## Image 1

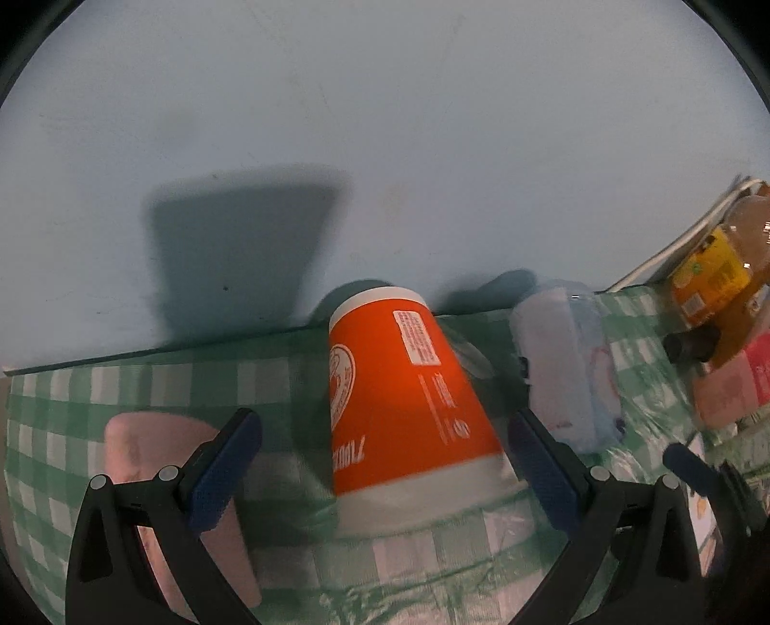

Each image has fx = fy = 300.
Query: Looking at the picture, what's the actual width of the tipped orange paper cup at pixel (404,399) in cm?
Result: 6.7 cm.
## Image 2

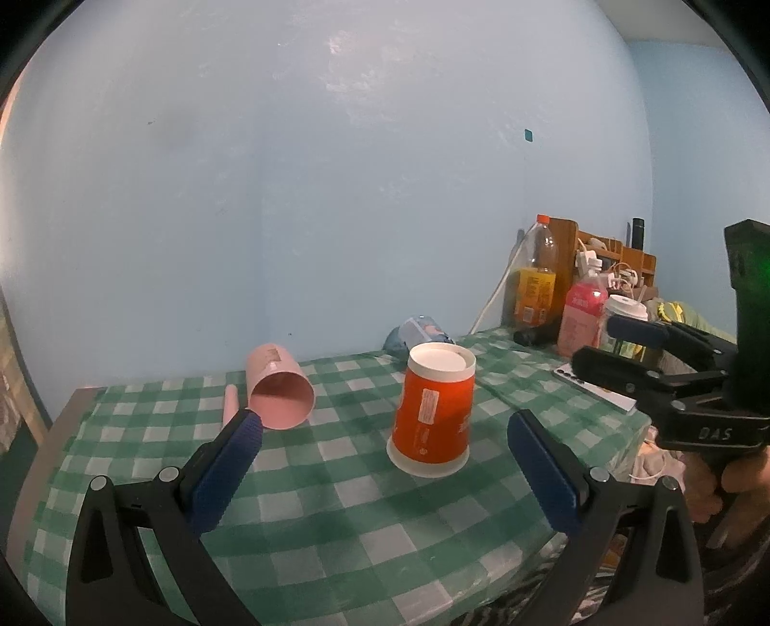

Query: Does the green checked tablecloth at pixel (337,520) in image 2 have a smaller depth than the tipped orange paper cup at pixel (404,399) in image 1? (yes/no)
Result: No.
